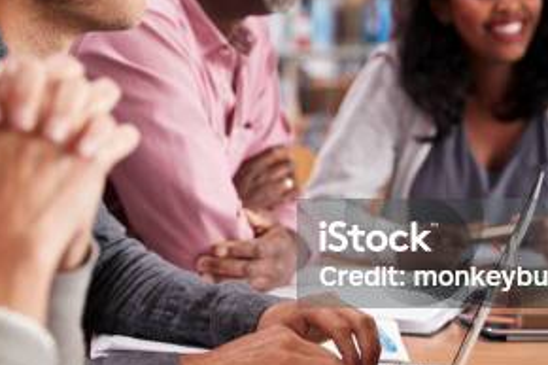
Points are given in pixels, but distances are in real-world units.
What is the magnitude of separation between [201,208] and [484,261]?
19.1 inches

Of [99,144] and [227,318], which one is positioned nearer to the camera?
[99,144]

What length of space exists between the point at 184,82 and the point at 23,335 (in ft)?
4.76

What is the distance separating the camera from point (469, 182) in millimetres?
2702

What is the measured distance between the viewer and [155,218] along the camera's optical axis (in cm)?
215

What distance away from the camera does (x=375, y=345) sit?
1440 mm

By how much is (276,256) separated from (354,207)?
13.8 inches

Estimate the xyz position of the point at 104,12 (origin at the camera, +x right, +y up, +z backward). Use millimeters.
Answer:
(-224, 226, -1686)

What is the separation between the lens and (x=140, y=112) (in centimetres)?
215

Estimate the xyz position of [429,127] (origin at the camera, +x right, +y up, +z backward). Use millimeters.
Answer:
(330, 117, -2743)

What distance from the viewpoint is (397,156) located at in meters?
2.78

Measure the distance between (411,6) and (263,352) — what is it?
1.67 metres

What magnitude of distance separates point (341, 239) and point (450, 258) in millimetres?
271

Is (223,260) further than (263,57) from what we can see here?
No

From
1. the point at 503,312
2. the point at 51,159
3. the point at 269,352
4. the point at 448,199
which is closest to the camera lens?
the point at 51,159

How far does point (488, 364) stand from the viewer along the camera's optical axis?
165 cm

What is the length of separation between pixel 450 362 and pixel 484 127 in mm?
1246

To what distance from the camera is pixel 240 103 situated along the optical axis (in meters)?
2.57

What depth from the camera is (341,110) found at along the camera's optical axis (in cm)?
282

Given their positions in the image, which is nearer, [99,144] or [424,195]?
[99,144]

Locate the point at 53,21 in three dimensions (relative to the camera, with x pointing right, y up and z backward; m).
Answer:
(-0.29, 0.21, -1.65)

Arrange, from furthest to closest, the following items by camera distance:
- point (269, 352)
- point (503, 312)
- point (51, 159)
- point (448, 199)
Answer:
1. point (448, 199)
2. point (503, 312)
3. point (269, 352)
4. point (51, 159)

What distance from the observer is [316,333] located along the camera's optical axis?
1.48m
